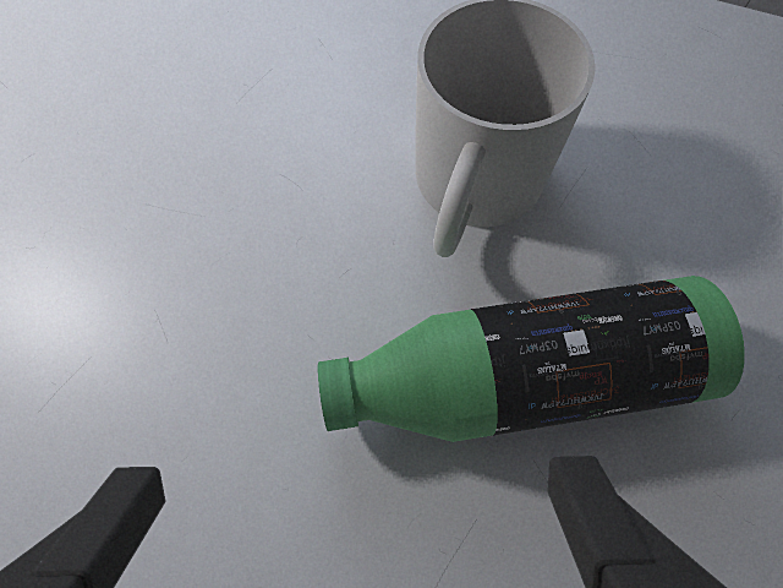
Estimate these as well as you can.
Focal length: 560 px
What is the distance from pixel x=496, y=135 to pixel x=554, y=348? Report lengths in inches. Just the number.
4
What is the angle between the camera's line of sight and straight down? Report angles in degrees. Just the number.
23
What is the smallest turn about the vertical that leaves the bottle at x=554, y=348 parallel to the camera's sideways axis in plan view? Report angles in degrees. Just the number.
9
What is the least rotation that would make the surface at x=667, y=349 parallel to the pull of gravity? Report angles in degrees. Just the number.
70
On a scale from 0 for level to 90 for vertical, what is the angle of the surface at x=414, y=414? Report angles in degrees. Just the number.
56
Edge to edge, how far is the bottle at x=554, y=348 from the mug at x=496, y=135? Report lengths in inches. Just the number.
1
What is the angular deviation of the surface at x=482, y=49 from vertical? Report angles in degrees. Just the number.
1
